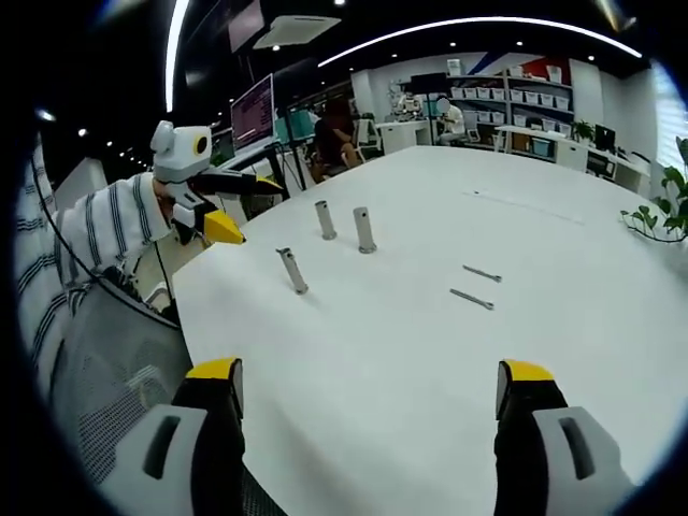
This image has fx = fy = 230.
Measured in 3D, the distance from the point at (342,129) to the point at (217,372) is 241.2 centimetres.
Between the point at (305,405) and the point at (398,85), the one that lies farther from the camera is the point at (398,85).
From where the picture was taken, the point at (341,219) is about 44.3 centimetres away.
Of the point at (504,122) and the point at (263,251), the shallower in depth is the point at (263,251).
